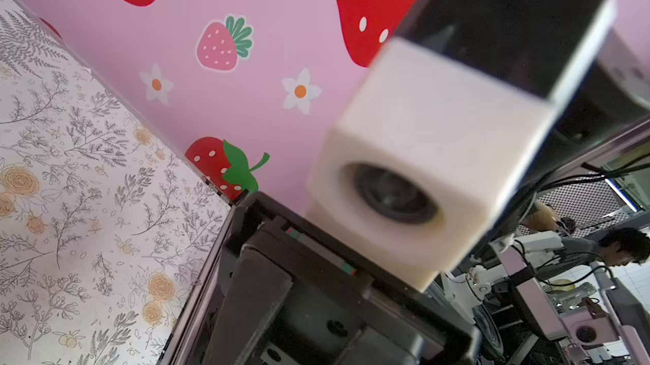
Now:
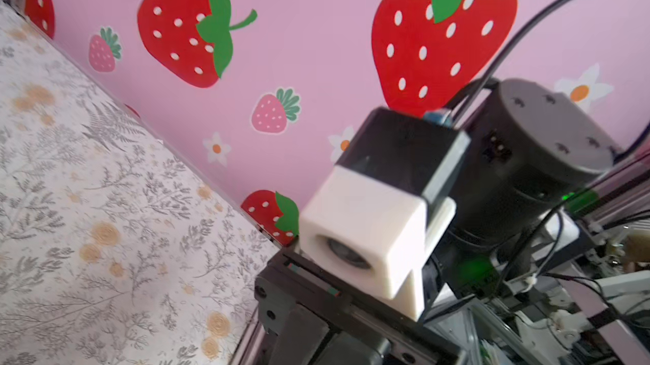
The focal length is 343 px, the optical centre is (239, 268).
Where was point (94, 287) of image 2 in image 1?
[6, 246]
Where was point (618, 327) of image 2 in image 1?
[533, 284]
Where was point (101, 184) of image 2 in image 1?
[11, 118]
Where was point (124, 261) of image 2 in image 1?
[46, 214]
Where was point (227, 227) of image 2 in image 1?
[170, 178]
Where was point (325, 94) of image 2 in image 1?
[281, 29]
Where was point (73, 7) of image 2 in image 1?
out of view
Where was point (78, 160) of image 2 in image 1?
out of view
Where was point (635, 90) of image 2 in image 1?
hidden
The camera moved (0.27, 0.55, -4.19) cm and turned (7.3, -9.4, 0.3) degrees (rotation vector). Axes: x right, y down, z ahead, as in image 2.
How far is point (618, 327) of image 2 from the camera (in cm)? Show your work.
In image 1: (533, 284)
Lens distortion: small
Without the rotation = (533, 284) rotated by (-7.3, 9.4, -0.3) degrees = (654, 333)
Parallax in x = 654 − 618 = 36 px
Pixels from centre = 654 − 239 = 415 px
Depth = (focal length × move right − pixels from centre × move ahead) ÷ parallax = (343 × 0.27 − 415 × (-4.19)) ÷ 36 = (92.61 − (-1738.85)) ÷ 36 = 1831.46 ÷ 36 = 50.9 cm
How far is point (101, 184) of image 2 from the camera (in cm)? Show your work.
In image 1: (11, 118)
Lens distortion: small, but non-square pixels can throw off triangulation
Depth ≈ 51.7 cm
